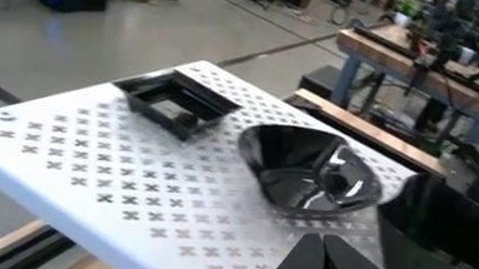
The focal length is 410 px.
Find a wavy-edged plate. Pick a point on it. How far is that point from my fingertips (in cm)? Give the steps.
Where the fingertips would meet: pixel (328, 256), depth ≈ 11.0 cm
Wavy-edged plate: pixel (307, 173), depth ≈ 25.3 cm
Forward = object depth - fingertip depth = 25.3 - 11.0 = 14.3 cm
Right of the fingertips ≈ 0.0 cm
Down from the fingertips ≈ -2.7 cm
Distance = √(forward² + right² + down²) = √(14.3² + 0.0² + (-2.7)²) = 14.6 cm
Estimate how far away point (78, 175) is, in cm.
20.4
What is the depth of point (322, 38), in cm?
495.2
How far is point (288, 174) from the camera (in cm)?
24.8
